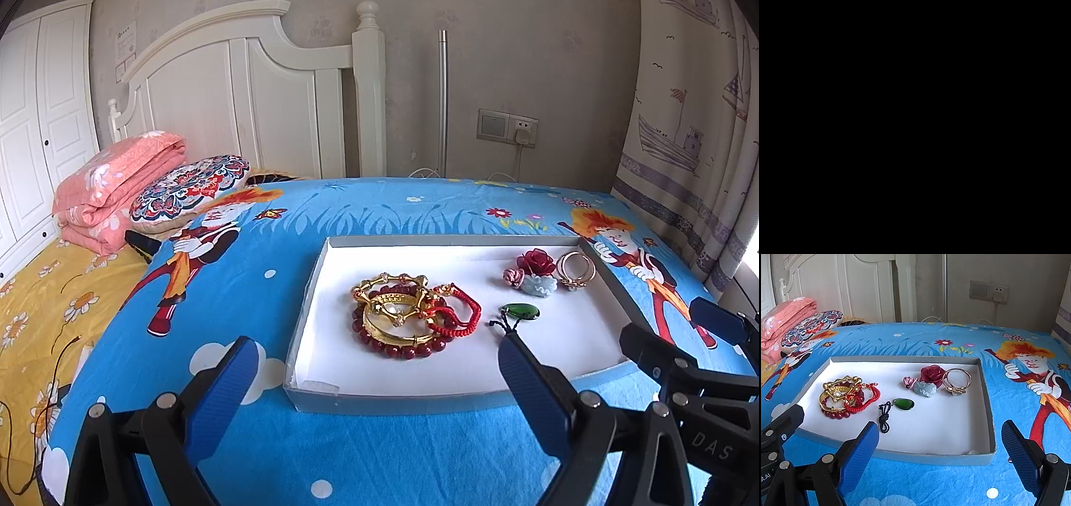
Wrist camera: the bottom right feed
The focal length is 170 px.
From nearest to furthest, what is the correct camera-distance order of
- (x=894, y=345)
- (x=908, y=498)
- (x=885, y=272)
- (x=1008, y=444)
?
1. (x=1008, y=444)
2. (x=908, y=498)
3. (x=894, y=345)
4. (x=885, y=272)

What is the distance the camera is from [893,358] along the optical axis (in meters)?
0.30

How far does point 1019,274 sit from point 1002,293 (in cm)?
12.6

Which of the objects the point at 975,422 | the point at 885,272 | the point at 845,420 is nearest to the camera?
the point at 975,422

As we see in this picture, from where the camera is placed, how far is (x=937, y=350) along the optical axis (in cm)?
36.8

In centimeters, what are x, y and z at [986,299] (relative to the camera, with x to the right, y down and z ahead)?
(31.0, -37.2, 67.5)

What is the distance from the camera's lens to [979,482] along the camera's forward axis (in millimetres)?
150

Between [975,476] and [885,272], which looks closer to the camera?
[975,476]

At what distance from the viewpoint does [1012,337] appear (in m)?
0.40

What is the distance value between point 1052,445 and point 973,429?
0.12 m

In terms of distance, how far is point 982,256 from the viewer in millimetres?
562

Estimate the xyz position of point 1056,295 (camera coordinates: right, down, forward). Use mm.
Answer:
(604, -383, 496)

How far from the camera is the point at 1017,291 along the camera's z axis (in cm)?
58.7

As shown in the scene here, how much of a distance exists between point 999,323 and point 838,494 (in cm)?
84.1

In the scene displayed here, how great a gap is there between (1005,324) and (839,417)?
77.4 cm

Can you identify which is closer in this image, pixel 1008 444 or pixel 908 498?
pixel 1008 444

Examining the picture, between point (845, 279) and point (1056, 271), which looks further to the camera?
point (845, 279)

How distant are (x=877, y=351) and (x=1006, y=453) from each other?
0.33 m

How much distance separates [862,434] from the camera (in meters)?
0.10

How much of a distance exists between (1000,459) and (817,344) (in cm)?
53.8

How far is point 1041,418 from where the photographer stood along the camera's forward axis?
0.20 meters

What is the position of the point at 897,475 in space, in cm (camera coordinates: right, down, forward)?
(-2.3, 10.6, 16.9)

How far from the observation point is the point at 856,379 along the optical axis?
0.28 meters
